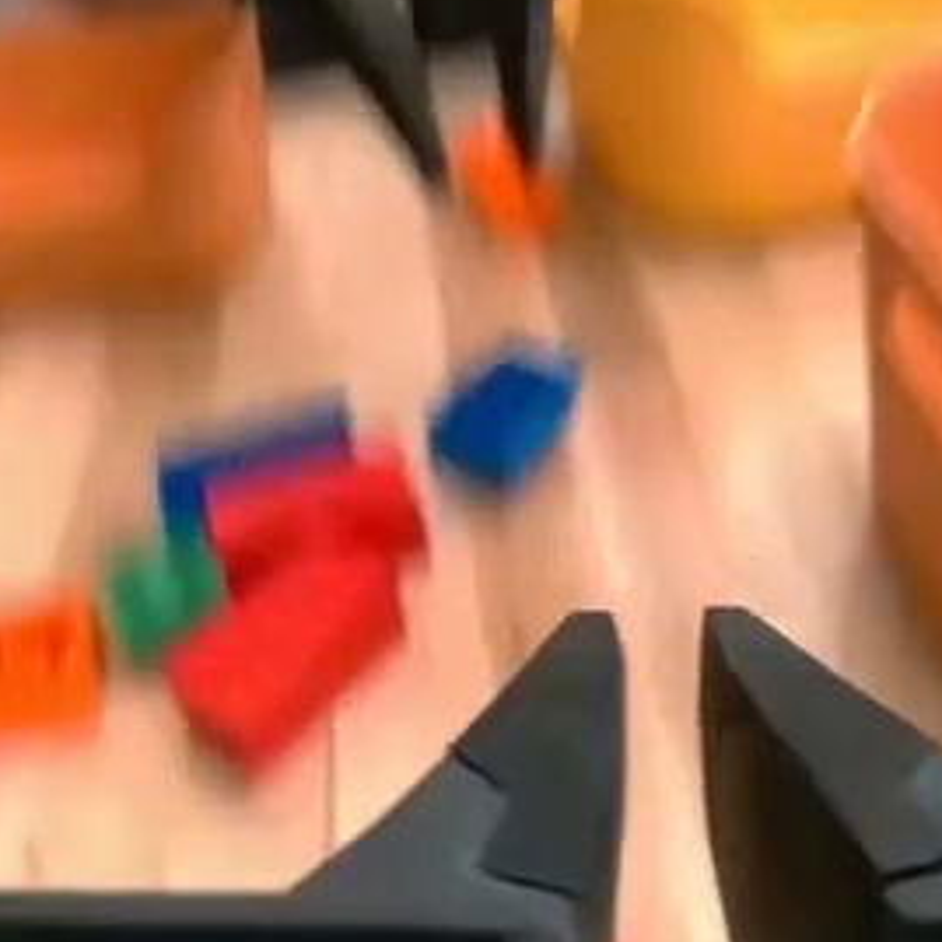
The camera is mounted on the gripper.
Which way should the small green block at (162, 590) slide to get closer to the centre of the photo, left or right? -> Right
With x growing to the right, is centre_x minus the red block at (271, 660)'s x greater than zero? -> Yes
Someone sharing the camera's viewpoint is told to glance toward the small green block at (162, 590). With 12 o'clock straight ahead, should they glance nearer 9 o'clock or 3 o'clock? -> 9 o'clock
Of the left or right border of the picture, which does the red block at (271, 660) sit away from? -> Right
